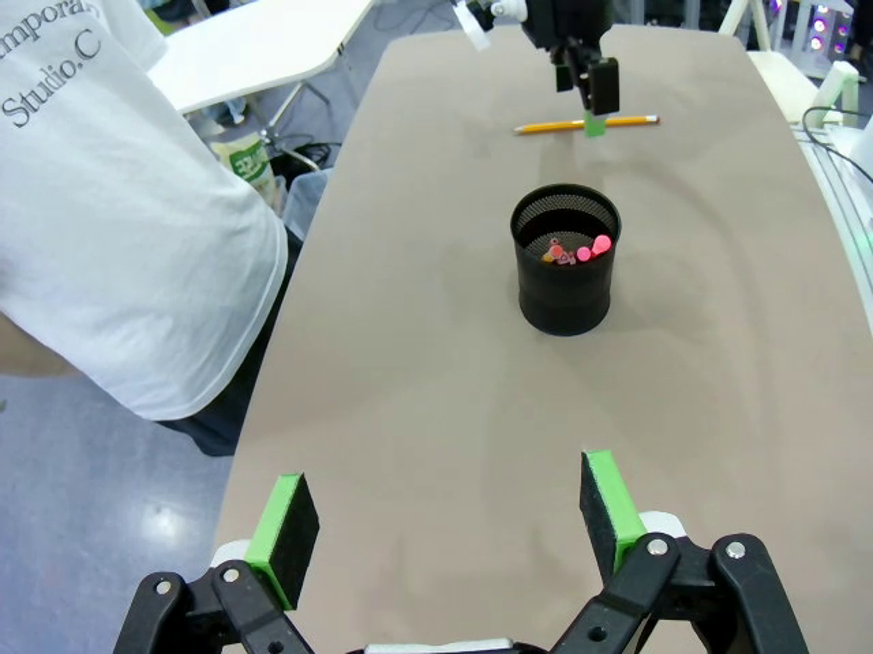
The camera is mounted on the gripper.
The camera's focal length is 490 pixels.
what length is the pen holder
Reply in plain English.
Roughly 12.5 centimetres at its longest.
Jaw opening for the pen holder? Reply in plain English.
Maybe 7.0 centimetres.
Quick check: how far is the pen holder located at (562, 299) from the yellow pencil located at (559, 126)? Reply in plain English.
About 29.0 centimetres apart.
